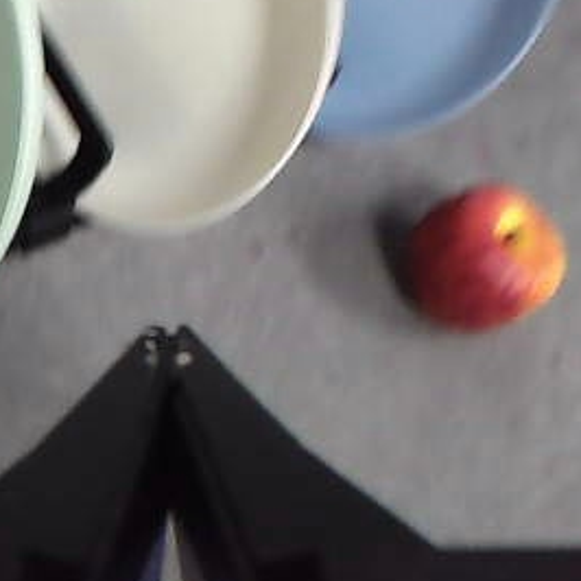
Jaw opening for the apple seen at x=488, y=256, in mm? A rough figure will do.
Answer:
80 mm
